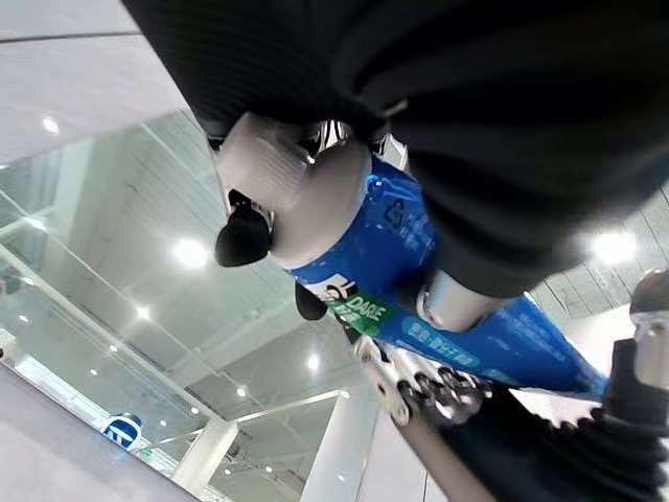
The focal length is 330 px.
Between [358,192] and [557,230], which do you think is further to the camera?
[358,192]

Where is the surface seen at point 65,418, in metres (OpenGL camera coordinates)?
(-0.332, -0.182, -0.395)

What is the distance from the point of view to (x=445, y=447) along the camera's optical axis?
15.2 centimetres

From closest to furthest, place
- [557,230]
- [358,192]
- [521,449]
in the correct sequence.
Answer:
[557,230], [358,192], [521,449]

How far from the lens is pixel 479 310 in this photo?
0.100 m

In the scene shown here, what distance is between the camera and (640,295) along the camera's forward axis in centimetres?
12.5

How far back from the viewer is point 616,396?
0.145 metres

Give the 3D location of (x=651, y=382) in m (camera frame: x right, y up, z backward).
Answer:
(0.117, -0.043, -0.123)

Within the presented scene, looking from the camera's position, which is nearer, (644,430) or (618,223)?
(618,223)

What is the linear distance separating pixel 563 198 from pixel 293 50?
0.059 metres

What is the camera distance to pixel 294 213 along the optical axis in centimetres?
10.3

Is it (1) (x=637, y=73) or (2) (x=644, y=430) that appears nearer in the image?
(1) (x=637, y=73)

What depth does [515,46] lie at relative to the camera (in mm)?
46

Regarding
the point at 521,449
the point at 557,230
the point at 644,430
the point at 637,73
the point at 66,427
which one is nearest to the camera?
the point at 637,73

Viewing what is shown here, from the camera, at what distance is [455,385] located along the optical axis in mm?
168

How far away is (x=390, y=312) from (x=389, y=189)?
0.145 ft

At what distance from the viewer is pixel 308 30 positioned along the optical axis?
6.1 cm

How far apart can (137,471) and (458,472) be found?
1.474 ft

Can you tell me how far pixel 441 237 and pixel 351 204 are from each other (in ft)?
0.103

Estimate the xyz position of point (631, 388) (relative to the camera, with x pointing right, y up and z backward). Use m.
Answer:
(0.122, -0.050, -0.136)

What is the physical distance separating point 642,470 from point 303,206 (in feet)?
0.511

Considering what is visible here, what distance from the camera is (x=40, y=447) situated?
36.8 cm

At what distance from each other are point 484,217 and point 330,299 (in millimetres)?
74
